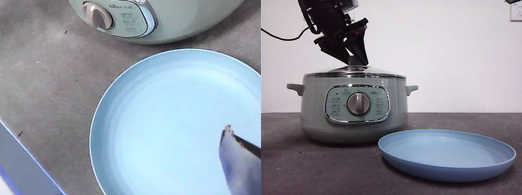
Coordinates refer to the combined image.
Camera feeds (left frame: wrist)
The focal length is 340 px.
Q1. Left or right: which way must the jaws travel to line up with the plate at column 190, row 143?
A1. right

